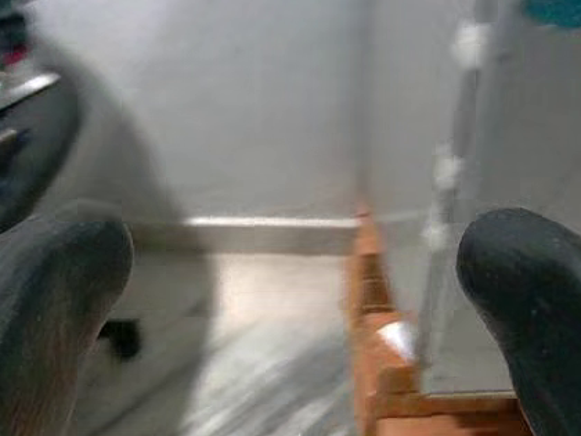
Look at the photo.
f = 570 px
Q: Does the surface at (x=334, y=298) appear closer to the camera than the surface at (x=4, y=71) in this picture? (yes/no)
A: no
Q: need distance the surface at (x=334, y=298) to the surface at (x=4, y=71)
Use centimetres. Reply in plain English.
A: The 3D distance between the surface at (x=334, y=298) and the surface at (x=4, y=71) comes to 65.8 cm.
Q: Estimate how far from the lens the surface at (x=188, y=7) is. Use centimetres. Reply in plain English.
A: In camera coordinates, the surface at (x=188, y=7) has a depth of 84.3 cm.
Q: please estimate depth for the surface at (x=361, y=111)
Use centimetres. Reply in plain English.
A: Seen from the camera, the surface at (x=361, y=111) lies at a depth of 93.3 cm.
Q: I need to know: is the surface at (x=338, y=170) over 200 cm from the camera? (yes/no)
A: no
Q: How far from the camera would you say the surface at (x=209, y=298) is? Use centimetres. Reply in plain English.
A: The surface at (x=209, y=298) has a depth from the camera of 105.3 cm.
